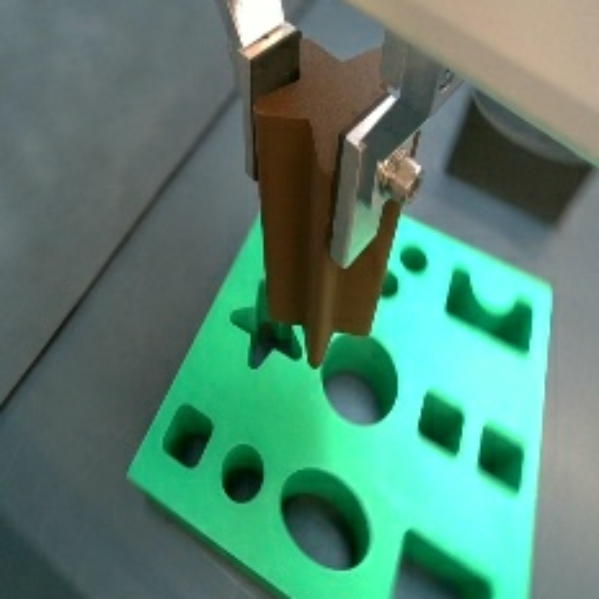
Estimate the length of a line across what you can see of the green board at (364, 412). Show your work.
Real span ~ 24.7 cm
Edge pixels: (166, 397), (540, 426)
Span in pixels = sqrt((540 - 166)**2 + (426 - 397)**2) = 375 px
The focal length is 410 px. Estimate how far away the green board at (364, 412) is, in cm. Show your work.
Distance from the camera = focal length * real span / span in pixels = 410 * 24.7 / 375 = 27.0 cm
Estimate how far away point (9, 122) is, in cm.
31.8
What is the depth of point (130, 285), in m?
0.362
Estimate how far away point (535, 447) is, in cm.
25.9
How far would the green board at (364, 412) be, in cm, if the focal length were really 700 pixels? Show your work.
Distance from the camera = focal length * real span / span in pixels = 700 * 24.7 / 375 = 46.1 cm
